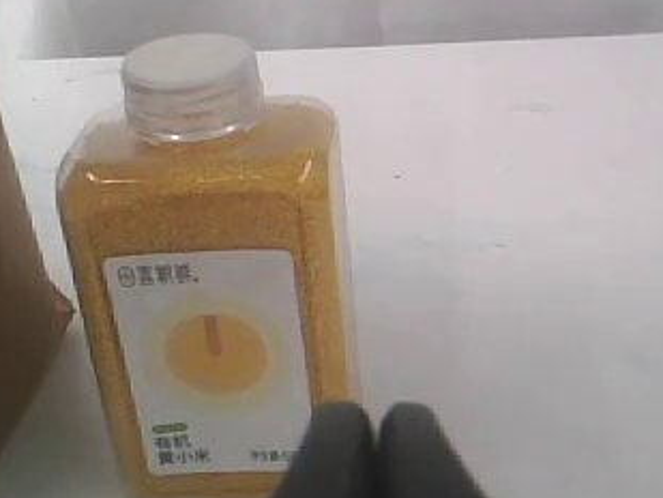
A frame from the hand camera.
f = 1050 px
Compare the depth of point (509, 232) and point (591, 31); which is closer to the camera?

Point (509, 232)

What is the distance between point (410, 312) and point (591, 31), measured point to point? (Unit: inches) Roughly is fine. Don't use digits.

Eighteen inches

Point (408, 376) and point (239, 91): which one is nearer to the camera?

Point (239, 91)

Say the depth of point (410, 312). (Unit: inches) Roughly is fine. Don't use digits.

Eighteen inches

